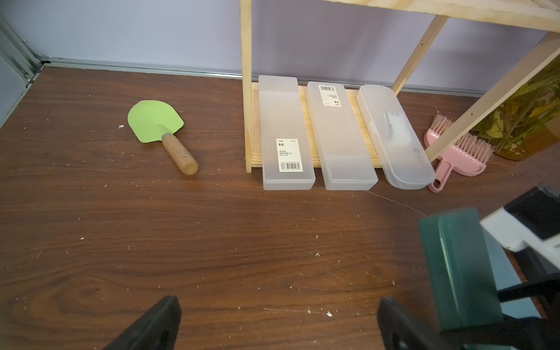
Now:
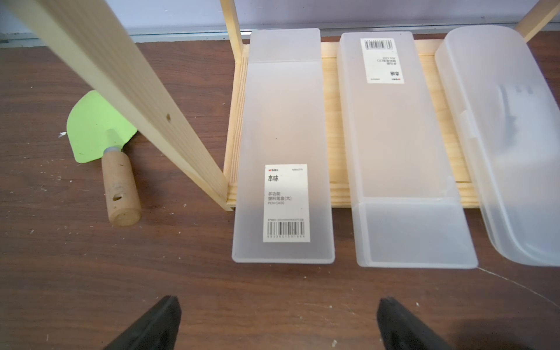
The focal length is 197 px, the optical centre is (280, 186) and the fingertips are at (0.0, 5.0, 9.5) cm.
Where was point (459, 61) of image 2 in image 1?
[366, 100]
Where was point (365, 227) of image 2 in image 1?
[328, 166]
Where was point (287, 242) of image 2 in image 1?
[291, 171]
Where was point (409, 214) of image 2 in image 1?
[347, 161]
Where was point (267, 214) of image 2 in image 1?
[280, 160]
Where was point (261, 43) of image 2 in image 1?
[265, 82]
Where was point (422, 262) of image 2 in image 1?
[354, 179]
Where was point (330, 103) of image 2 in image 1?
[305, 116]
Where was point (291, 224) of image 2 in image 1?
[292, 164]
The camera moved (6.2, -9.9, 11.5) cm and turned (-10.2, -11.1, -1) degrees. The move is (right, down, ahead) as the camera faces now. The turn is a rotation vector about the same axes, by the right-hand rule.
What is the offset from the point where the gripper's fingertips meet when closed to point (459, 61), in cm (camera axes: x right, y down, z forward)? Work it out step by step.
Match in image 1: (366, 100)
Lens distortion: small
Corrected for the turn = (366, 100) rotated by (10.2, 11.1, 1) degrees = (432, 42)
Disparity in x = 432 - 459 = -27 px
Pixels from centre = 432 - 280 = 152 px
Depth = (focal length * move right - pixels from centre * move ahead) / disparity = (197 * 6.2 - 152 * 11.5) / (-27) = (1221.4 - 1748) / (-27) = -526.6 / (-27) = 19.5 cm
Right of the camera: about 17.8 cm
Down from the camera: about -11.6 cm
From the fingertips = (right, down, depth) - fingertips = (17.8, -11.6, 19.5) - (0.0, 5.0, 9.5) = (17.8, -16.6, 10.0) cm
Between the fingers? no
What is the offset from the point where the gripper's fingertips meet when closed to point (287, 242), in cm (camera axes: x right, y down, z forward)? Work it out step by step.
Match in image 1: (291, 171)
Lens distortion: small
Corrected for the turn = (291, 171) rotated by (10.2, 11.1, 1) degrees = (332, 134)
Disparity in y = 134 - 242 = -108 px
Pixels from centre = 134 - 186 = -52 px
Depth = (focal length * move down - pixels from centre * move ahead) / disparity = (197 * (-9.9) - (-52) * 11.5) / (-108) = (-1950.3 - (-598)) / (-108) = -1352.3 / (-108) = 12.5 cm
Right of the camera: about 0.4 cm
Down from the camera: about 3.3 cm
From the fingertips = (right, down, depth) - fingertips = (0.4, 3.3, 12.5) - (0.0, 5.0, 9.5) = (0.4, -1.7, 3.0) cm
Between the fingers? no
